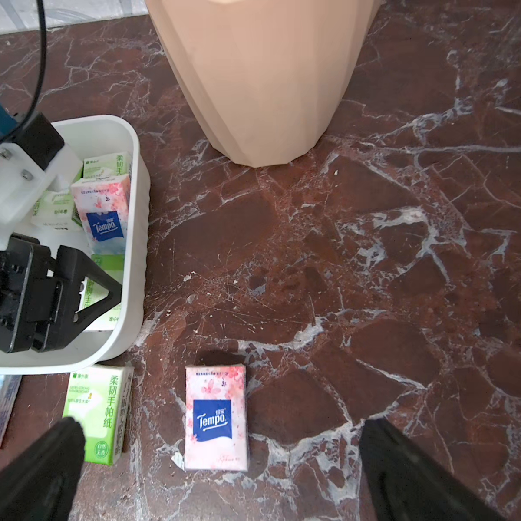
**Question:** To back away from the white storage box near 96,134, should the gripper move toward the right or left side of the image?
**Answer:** right

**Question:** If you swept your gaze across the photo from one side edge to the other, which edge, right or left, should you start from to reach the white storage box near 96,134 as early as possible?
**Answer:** left

